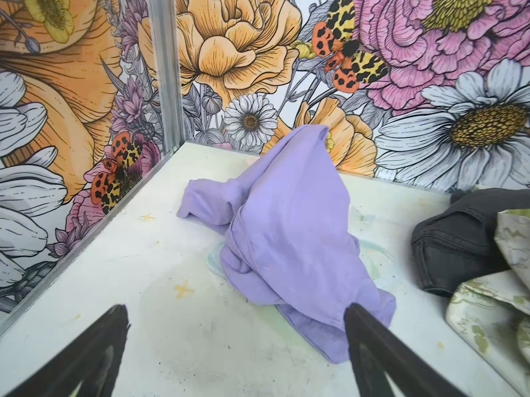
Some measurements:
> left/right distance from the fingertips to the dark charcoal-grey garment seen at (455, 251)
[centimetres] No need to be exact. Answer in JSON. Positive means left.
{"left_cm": -29}
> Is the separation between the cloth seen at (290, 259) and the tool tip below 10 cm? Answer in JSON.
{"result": false}
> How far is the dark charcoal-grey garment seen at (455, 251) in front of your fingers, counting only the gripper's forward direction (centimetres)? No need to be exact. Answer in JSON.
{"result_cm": 16}
